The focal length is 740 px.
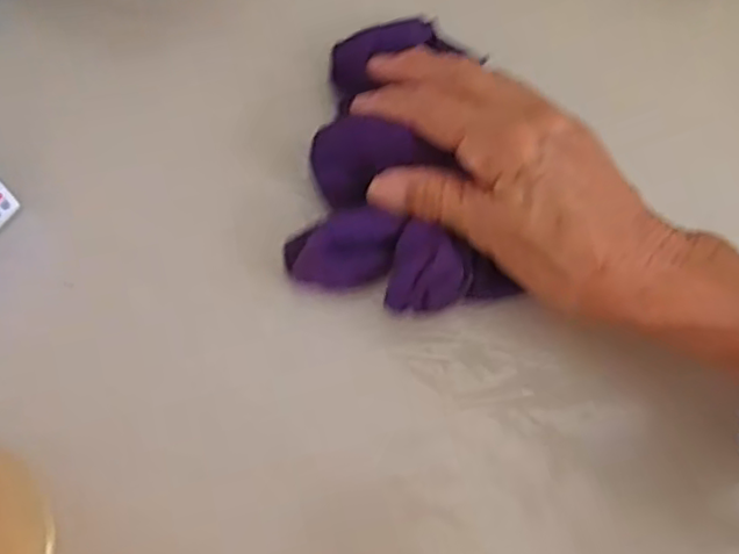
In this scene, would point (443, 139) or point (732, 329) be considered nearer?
point (732, 329)

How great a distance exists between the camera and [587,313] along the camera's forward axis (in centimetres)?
29.9

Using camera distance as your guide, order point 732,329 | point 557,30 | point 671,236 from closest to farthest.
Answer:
1. point 732,329
2. point 671,236
3. point 557,30

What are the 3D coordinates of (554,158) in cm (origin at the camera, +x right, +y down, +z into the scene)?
(7.2, -4.7, 29.2)

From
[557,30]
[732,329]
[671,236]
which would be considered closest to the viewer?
[732,329]

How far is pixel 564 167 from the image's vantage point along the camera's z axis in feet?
0.964

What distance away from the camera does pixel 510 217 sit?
0.295 m

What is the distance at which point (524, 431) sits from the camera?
0.326 m

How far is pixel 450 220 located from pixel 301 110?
0.341 ft

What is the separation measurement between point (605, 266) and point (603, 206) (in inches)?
1.04

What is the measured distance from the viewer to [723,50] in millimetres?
391

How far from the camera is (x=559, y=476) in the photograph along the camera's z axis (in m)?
0.321

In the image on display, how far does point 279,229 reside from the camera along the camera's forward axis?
0.347 m

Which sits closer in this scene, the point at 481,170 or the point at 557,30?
the point at 481,170

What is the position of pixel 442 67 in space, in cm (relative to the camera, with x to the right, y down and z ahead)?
(3.2, -9.3, 32.3)

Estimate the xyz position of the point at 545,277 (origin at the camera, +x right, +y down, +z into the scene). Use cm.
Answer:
(6.9, -0.1, 29.8)

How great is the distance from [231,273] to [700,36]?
27.5 cm

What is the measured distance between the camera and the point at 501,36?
37.6 cm

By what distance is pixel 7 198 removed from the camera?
328 mm

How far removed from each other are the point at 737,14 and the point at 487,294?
0.714 feet

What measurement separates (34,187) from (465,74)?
0.209 meters

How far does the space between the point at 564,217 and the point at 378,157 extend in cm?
8.2

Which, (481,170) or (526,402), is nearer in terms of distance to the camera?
(481,170)
